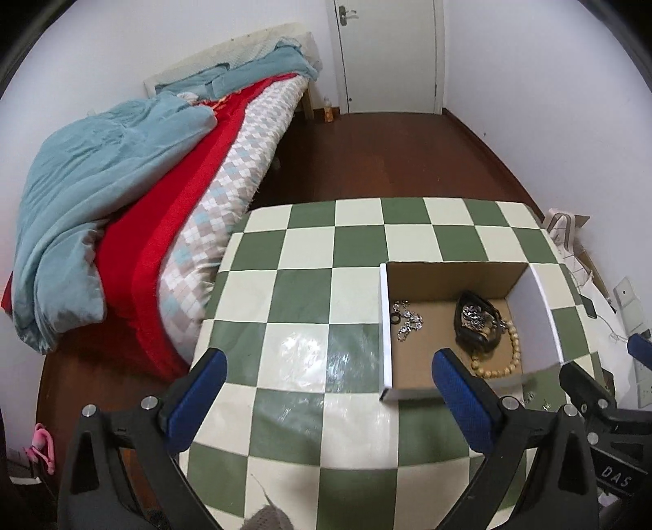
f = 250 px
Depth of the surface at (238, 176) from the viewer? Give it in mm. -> 517 millimeters.
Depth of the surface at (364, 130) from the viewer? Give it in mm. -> 1590 millimeters.
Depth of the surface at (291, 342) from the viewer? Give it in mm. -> 273 millimeters.
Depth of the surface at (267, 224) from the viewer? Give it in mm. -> 396 millimeters.
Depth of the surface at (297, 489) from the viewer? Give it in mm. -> 176 millimeters.
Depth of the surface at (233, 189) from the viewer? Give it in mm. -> 487 millimeters.
